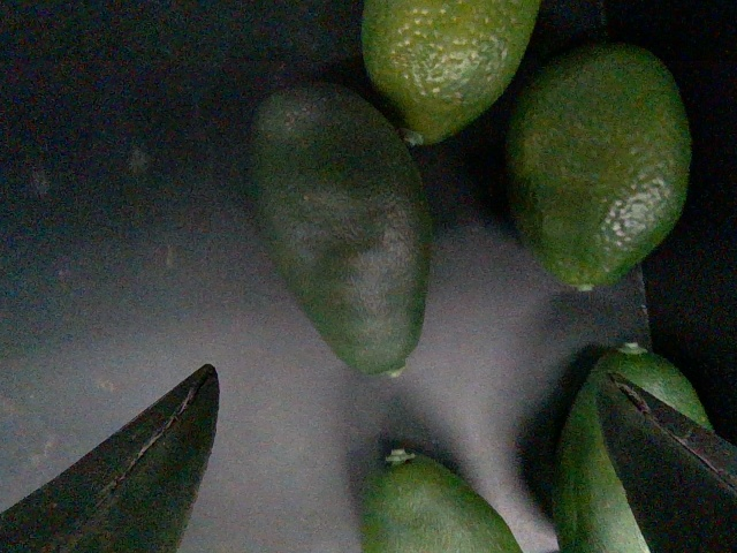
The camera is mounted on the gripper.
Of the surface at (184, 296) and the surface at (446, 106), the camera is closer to the surface at (446, 106).
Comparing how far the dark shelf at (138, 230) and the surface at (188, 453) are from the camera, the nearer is the surface at (188, 453).
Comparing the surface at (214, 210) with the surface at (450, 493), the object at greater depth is the surface at (214, 210).
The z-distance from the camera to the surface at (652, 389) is 15.6 cm.
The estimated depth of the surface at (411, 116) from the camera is 14.8 cm.
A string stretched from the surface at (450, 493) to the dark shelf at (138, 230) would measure 15.0 cm.
